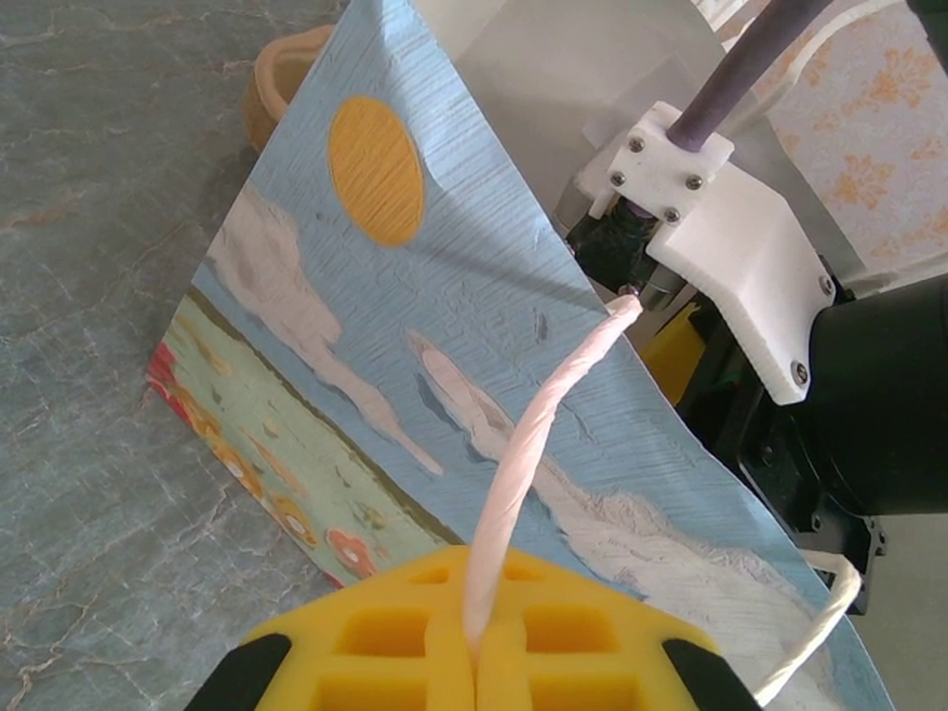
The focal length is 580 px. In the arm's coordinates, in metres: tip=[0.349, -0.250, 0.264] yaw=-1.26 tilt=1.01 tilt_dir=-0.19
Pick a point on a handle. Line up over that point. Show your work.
Handle: pixel (533, 445)
Spot straight below the gripper: (171, 586)
Gap right in the picture: about -0.008 m (measured in the arm's xy plane; from this camera angle, the point appears right of the landing spot)
Gap up in the picture: about 0.015 m
Picture right, in the arm's axes = (cos(yaw), sin(yaw)) = (cos(-1.26), sin(-1.26)) = (0.306, -0.952)
Picture up, in the arm's axes = (-sin(yaw), cos(yaw)) = (0.952, 0.306)
Move = gap right * picture right + gap up * picture up = -0.008 * (0.306, -0.952) + 0.015 * (0.952, 0.306) = (0.012, 0.012) m
Target = tip + move = (0.349, -0.250) + (0.012, 0.012) = (0.361, -0.238) m
Distance to move = sqrt(0.012^2 + 0.012^2) = 0.017 m
Lined up to begin with (within 0.02 m)? 0.017 < 0.02, so yes
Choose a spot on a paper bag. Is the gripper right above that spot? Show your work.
Paper bag: pixel (371, 326)
Spot straight below the gripper: (171, 586)
Gap right in the picture: about 0.002 m
Gap up in the picture: about 0.061 m
Picture right, in the arm's axes = (cos(yaw), sin(yaw)) = (cos(-1.26), sin(-1.26)) = (0.306, -0.952)
Picture up, in the arm's axes = (-sin(yaw), cos(yaw)) = (0.952, 0.306)
Move = gap right * picture right + gap up * picture up = 0.002 * (0.306, -0.952) + 0.061 * (0.952, 0.306) = (0.059, 0.017) m
Target = tip + move = (0.349, -0.250) + (0.059, 0.017) = (0.408, -0.233) m
Distance to move = sqrt(0.059^2 + 0.017^2) = 0.061 m
Lined up (within 0.02 m)? 0.061 >= 0.02, so no
